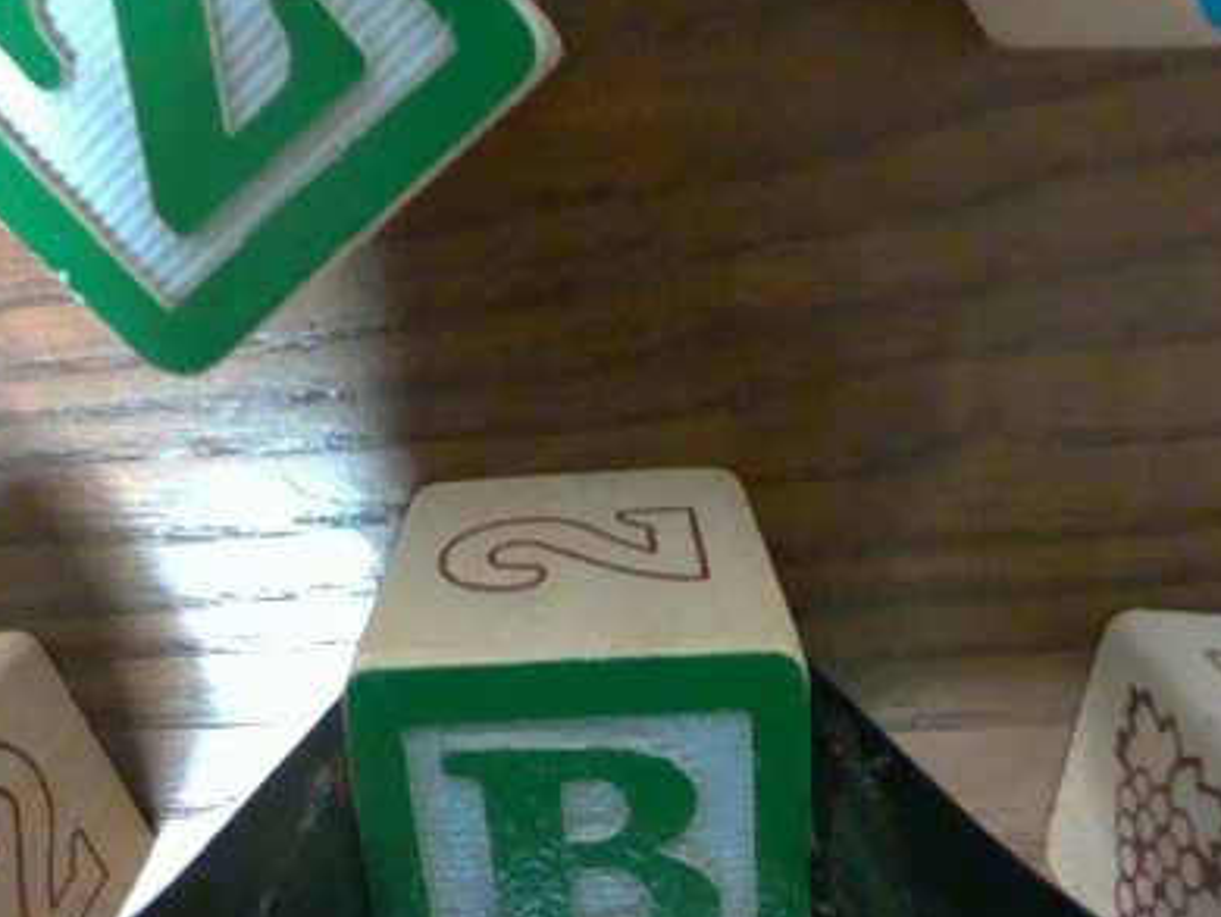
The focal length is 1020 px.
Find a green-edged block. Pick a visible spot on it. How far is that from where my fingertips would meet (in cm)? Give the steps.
Where the fingertips would meet: pixel (547, 762), depth ≈ 9.5 cm
Green-edged block: pixel (583, 787), depth ≈ 6.8 cm
Forward = object depth - fingertip depth = 6.8 - 9.5 = -2.7 cm
Right of the fingertips ≈ 0.3 cm
Down from the fingertips ≈ -0.8 cm
Total distance = √(forward² + right² + down²) = √((-2.7)² + 0.3² + (-0.8)²) = 2.8 cm
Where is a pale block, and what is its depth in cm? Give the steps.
Pixel: (577, 696)
Opposite edges: (349, 719), (806, 710)
Apparent size = √((806 - 349)² + (719 - 710)²) = 457 px
Physical size ≈ 3.0 cm
Distance from the camera = focal length × physical size / apparent size = 1020 × 3.0 / 457 = 6.7 cm
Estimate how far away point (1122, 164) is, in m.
0.08
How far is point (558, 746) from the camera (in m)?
0.07
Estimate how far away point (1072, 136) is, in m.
0.08
